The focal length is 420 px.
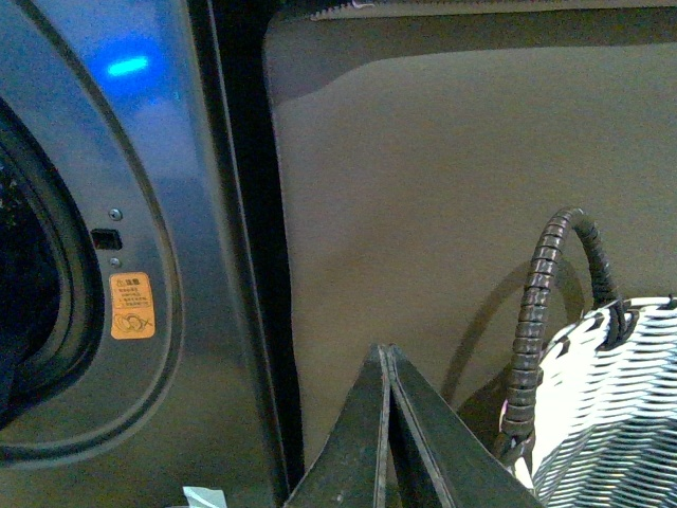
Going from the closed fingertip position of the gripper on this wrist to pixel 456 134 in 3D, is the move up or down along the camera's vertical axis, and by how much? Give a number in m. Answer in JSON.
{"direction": "up", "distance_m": 0.094}

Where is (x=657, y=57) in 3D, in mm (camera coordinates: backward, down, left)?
(-216, -104, -165)

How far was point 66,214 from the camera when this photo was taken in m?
0.283

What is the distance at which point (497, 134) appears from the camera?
241mm

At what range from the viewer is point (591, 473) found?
392 mm

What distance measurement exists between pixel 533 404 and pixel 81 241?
0.984 feet

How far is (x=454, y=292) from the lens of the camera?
299mm

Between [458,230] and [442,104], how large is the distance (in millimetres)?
81

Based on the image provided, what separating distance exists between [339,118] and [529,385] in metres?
0.172

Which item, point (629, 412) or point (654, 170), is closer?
point (654, 170)

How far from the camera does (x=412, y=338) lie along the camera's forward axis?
0.324m

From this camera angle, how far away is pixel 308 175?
266mm

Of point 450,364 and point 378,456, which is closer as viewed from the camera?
point 378,456

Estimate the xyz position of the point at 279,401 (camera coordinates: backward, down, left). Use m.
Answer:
(-0.381, 0.129, 0.054)

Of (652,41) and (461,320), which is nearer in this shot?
(652,41)

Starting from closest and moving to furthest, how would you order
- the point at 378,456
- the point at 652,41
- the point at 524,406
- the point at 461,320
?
the point at 378,456 → the point at 524,406 → the point at 652,41 → the point at 461,320

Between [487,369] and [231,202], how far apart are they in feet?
0.766

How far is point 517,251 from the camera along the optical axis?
27.8 cm

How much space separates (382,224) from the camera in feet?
0.910

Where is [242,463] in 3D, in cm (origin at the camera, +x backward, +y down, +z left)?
(-40.0, 19.5, 9.2)

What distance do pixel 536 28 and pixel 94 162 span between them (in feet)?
0.860

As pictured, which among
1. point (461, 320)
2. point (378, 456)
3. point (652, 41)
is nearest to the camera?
point (378, 456)

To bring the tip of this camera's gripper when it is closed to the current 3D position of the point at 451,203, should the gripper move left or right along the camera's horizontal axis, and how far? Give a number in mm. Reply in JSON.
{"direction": "right", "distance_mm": 63}

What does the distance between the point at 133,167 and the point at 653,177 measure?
1.019 ft

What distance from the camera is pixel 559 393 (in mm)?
256

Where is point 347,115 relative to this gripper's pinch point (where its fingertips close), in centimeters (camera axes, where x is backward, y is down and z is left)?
(-14.4, -10.6, 0.3)

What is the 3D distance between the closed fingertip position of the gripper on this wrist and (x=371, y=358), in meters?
0.009
